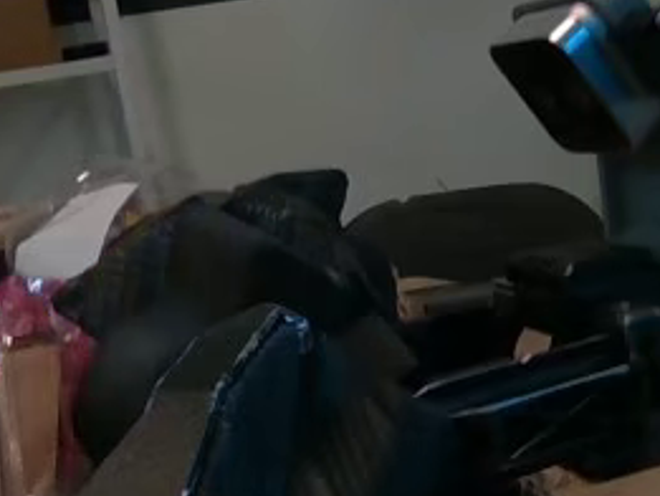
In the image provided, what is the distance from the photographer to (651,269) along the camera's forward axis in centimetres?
25.1

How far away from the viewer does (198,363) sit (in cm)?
9.5

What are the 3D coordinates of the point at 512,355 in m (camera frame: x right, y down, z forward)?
(0.046, 0.027, 0.255)

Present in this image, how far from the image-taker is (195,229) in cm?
19.2

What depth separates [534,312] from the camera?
24.6cm

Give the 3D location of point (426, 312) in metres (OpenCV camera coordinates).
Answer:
(0.023, 0.015, 0.239)

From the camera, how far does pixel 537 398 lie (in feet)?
0.72

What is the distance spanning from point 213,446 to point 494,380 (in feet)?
0.47

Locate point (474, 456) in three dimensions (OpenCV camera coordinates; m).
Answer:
(0.030, 0.042, 0.210)

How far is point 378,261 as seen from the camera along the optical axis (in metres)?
0.21

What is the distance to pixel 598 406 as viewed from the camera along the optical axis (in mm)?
228

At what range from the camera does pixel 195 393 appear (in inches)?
3.51

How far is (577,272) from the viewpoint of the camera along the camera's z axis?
24.4 cm

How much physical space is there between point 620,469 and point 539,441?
34 millimetres
